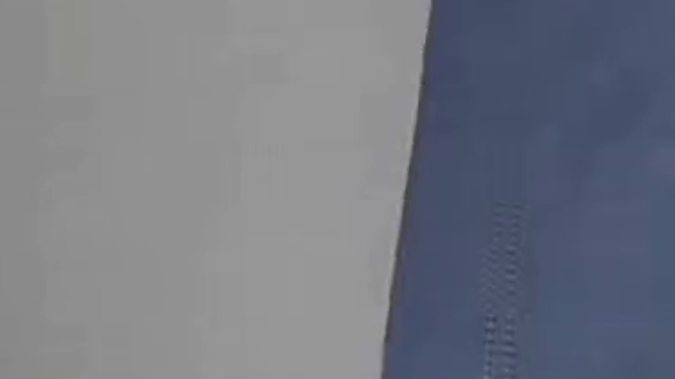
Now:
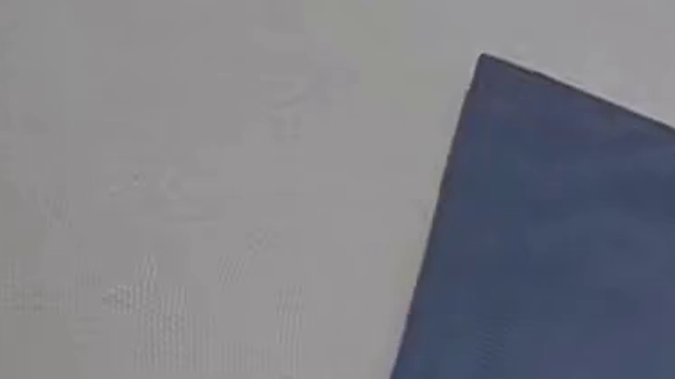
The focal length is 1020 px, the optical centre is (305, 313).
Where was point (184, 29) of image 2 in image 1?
out of view
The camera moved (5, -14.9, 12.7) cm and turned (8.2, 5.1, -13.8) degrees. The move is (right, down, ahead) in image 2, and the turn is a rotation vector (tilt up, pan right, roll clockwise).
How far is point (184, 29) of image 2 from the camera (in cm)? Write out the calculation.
Same point in image 1: out of view, so can't triangulate
Estimated depth ≈ 27.5 cm
